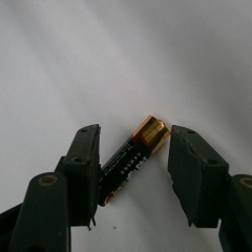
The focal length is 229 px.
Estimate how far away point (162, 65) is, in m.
0.128
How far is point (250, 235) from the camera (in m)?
0.051
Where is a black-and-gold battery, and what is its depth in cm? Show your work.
Location: (133, 157)
Endpoints: (118, 151), (137, 169)
Apparent size = √((137 − 118)² + (169 − 151)²) = 26 px
Actual size ≈ 1.2 cm
Distance from the camera = focal length × actual size ÷ apparent size = 229 × 1.2 ÷ 26 = 10.6 cm
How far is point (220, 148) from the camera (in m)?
0.113
